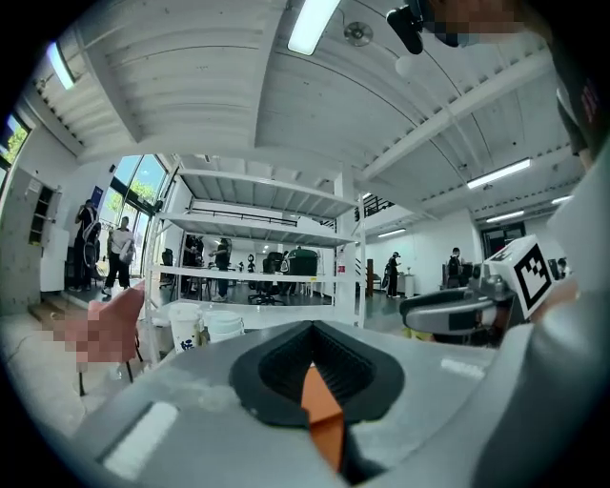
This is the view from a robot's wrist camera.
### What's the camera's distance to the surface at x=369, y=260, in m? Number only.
4.405

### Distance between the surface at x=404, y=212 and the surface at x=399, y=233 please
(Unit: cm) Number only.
131.2

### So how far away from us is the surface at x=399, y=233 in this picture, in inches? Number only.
179.5

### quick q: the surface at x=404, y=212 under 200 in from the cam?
Yes

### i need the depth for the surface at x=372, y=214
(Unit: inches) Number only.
181.0

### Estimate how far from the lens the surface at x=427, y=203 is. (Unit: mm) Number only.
2761

